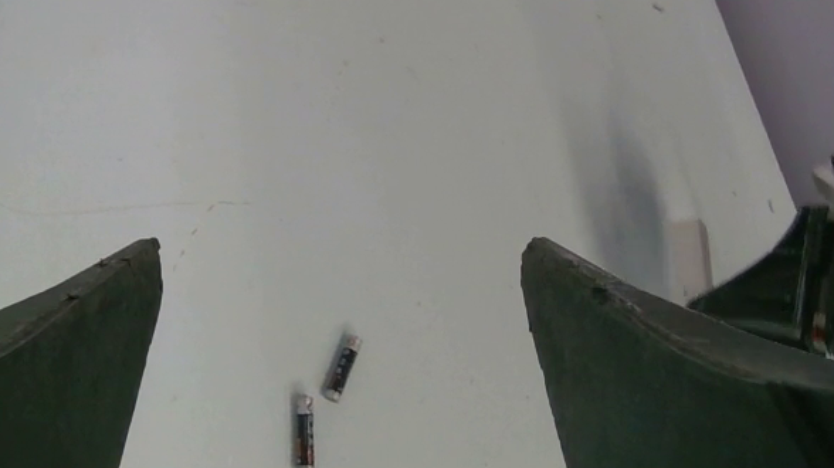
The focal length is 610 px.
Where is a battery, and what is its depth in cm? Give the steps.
Location: (349, 345)
Edge pixels: (329, 399), (354, 335)
Size in the image = sqrt((354 - 329)**2 + (399 - 335)**2) = 69 px
Physical size ~ 4.4 cm
Depth = focal length * physical size / size in the image = 610 * 4.4 / 69 = 38.9 cm
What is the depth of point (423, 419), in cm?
40.9
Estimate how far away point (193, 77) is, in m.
0.42
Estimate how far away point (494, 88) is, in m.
0.56
